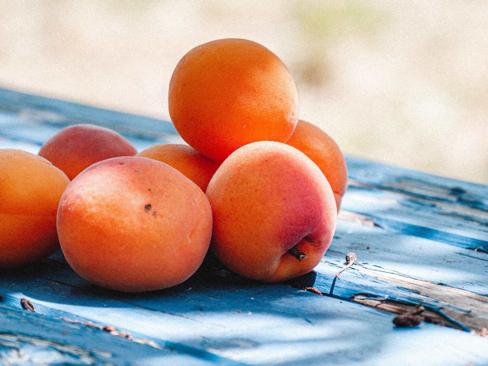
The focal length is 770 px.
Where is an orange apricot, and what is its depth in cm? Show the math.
Location: (134, 225)
Edge pixels: (58, 215), (210, 234)
Size in the image = sqrt((210 - 58)^2 + (234 - 215)^2) = 153 px
True size ≈ 4.9 cm
Depth = focal length * true size / size in the image = 770 * 4.9 / 153 = 24.7 cm
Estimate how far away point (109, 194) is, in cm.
24.5
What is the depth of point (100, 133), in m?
0.328
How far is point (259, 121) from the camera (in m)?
0.289
